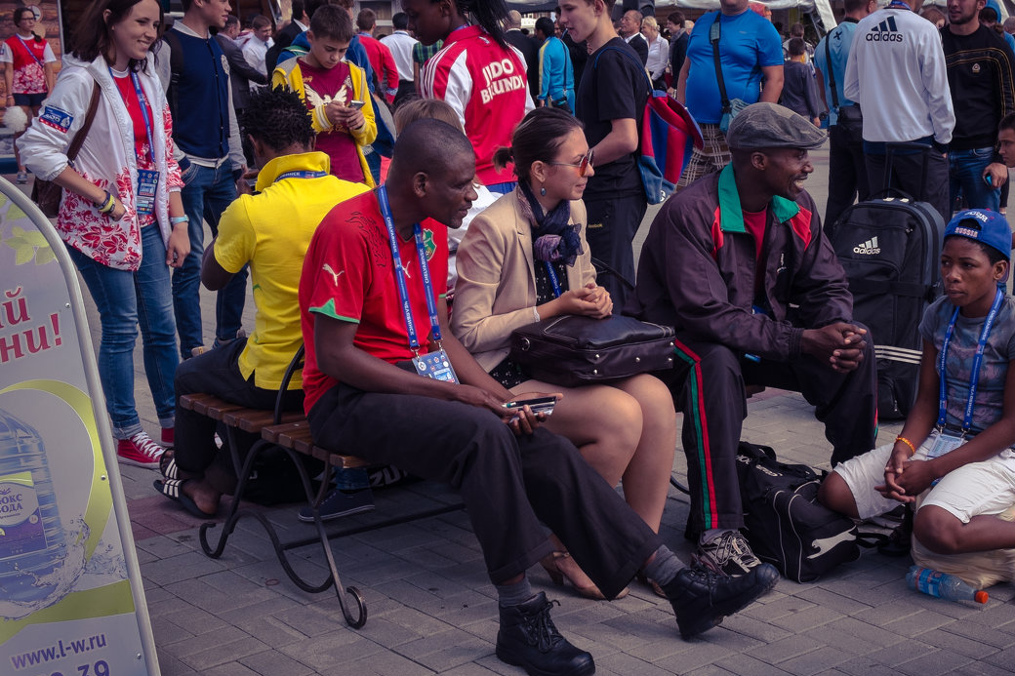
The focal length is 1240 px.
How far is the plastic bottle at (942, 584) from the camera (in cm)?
390.8
